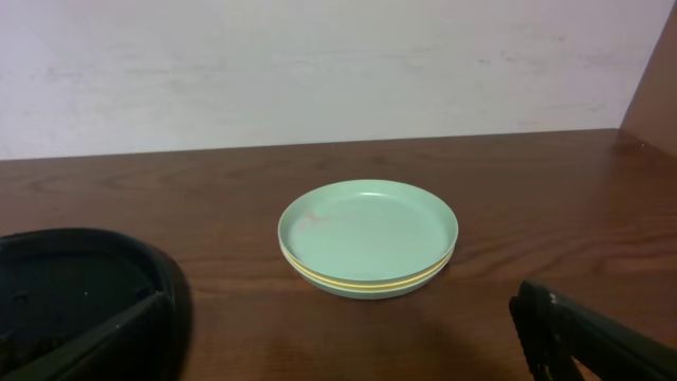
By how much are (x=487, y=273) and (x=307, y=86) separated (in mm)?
391

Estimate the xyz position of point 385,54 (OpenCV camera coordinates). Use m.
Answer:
(0.080, -0.214, 0.544)

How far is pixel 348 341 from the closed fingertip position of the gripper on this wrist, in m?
0.200

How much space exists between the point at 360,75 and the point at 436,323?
1.330ft

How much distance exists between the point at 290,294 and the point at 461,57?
0.461 meters

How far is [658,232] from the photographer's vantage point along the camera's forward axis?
1.237 feet

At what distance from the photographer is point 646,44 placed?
1.830 ft

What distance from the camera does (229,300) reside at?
0.316 m

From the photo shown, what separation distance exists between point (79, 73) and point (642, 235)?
2.579 feet

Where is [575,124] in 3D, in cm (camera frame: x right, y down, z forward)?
(44.3, -11.9, 62.7)

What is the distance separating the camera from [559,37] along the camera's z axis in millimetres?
544

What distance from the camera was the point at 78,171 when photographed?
55.3cm

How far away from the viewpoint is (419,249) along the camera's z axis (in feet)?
1.186

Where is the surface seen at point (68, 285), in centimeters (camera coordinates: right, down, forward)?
(-26.0, 9.4, 33.1)

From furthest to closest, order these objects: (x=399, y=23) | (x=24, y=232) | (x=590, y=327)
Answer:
(x=399, y=23)
(x=24, y=232)
(x=590, y=327)

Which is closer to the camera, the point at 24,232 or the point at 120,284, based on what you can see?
the point at 120,284

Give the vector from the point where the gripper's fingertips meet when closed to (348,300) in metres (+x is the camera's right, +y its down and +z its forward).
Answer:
(0.012, 0.066, 0.216)

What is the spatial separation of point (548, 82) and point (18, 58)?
84.7 cm

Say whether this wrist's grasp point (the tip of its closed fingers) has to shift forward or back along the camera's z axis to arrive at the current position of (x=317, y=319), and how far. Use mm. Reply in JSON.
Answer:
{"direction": "forward", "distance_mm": 200}

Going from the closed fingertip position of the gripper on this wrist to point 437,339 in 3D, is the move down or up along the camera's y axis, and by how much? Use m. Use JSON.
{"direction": "down", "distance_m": 0.085}

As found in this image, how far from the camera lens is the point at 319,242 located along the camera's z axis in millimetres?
375

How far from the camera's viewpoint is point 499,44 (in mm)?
545

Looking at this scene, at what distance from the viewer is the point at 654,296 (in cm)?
30.2

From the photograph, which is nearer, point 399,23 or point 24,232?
point 24,232

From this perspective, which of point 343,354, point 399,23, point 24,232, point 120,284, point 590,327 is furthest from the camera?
point 399,23

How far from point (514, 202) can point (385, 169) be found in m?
0.182

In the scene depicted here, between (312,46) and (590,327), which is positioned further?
(312,46)
